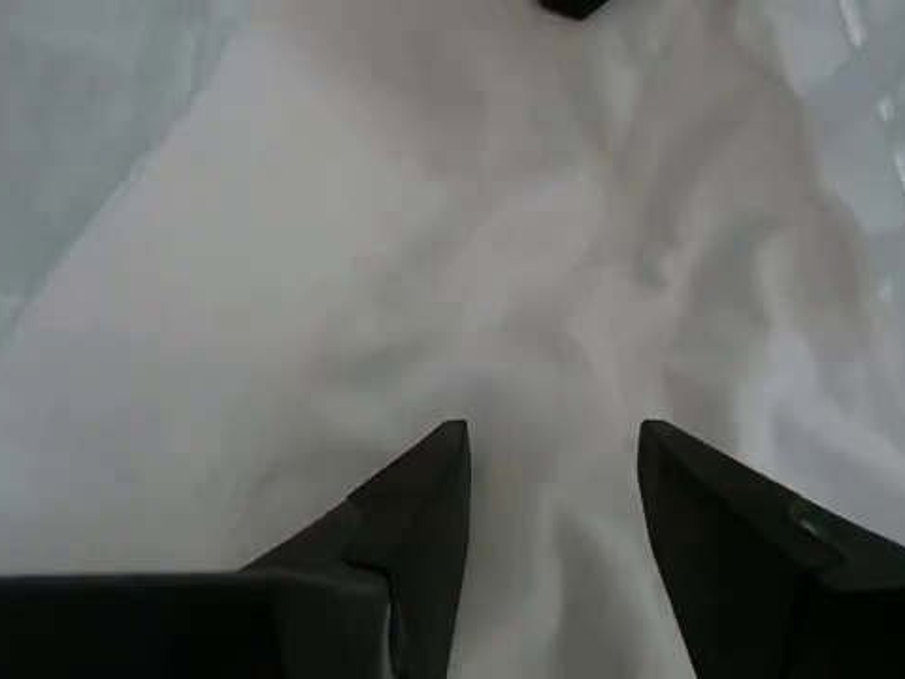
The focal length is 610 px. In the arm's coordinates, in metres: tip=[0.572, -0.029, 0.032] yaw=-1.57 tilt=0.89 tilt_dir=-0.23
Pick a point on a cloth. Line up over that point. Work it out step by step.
Cloth: at (477, 215)
Where the gripper would land: (525, 480)
Error right in the picture ≈ -0.013 m
Error up in the picture ≈ 0.061 m
Picture right, in the arm's axes = (cos(yaw), sin(yaw)) = (cos(-1.57), sin(-1.57)) = (0.001, -1.000)
Picture up, in the arm's axes = (-sin(yaw), cos(yaw)) = (1.000, 0.001)
Move = error right × picture right + error up × picture up = -0.013 × (0.001, -1.000) + 0.061 × (1.000, 0.001) = (0.061, 0.013) m
New position = tip + move = (0.572, -0.029) + (0.061, 0.013) = (0.633, -0.016) m
Distance to move = √(0.061² + 0.013²) = 0.062 m
Already lined up (within 0.02 m)? 0.062 ≥ 0.02, so no
